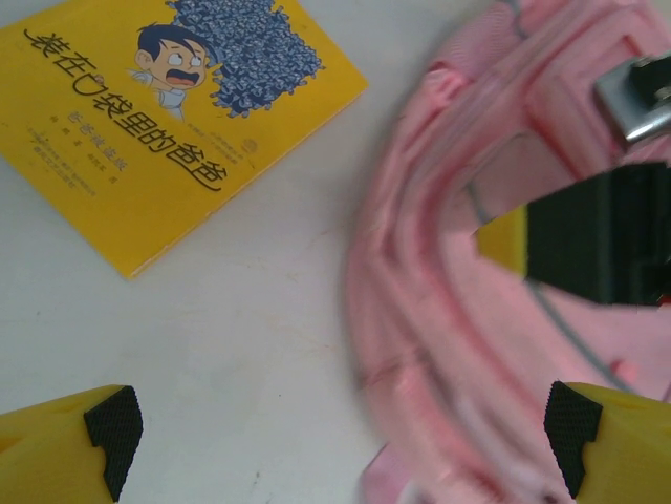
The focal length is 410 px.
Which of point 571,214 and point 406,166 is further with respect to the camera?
point 406,166

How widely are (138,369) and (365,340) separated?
13.0 cm

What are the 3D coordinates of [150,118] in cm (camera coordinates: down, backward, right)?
(-7.6, -23.6, -10.7)

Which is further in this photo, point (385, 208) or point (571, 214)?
point (385, 208)

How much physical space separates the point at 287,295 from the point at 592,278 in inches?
6.45

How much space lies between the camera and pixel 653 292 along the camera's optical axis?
0.617 ft

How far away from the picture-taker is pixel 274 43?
278 millimetres

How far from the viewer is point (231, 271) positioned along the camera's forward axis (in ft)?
0.81

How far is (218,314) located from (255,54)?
17.0 cm

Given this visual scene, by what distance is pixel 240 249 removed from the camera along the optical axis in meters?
0.25

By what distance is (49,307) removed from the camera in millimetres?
209

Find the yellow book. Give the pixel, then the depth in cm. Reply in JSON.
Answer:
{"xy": [157, 116], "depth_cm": 23.8}

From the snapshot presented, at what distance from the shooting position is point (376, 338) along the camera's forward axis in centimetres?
25.6

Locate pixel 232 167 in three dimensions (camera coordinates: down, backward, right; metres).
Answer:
(-0.049, -0.248, -0.063)

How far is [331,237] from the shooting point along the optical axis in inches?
10.91

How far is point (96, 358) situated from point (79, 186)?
9.0 cm

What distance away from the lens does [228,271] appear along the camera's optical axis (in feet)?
0.81
